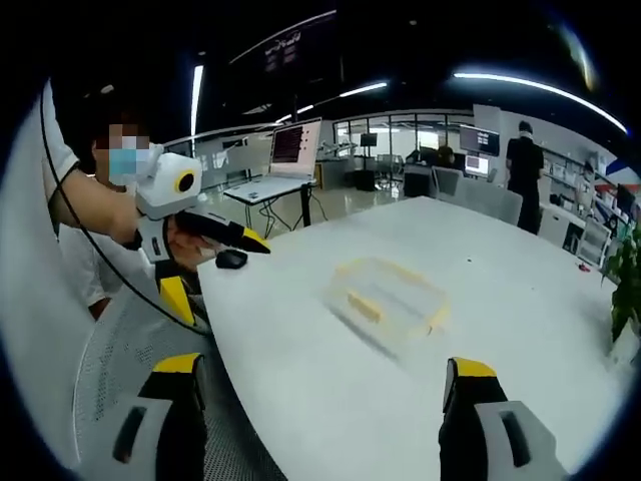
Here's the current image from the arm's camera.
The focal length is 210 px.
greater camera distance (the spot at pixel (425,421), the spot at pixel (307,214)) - the spot at pixel (307,214)
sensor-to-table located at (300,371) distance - 10in
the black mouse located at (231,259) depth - 20in
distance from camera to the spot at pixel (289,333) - 13in
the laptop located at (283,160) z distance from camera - 33in
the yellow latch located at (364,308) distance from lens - 11in
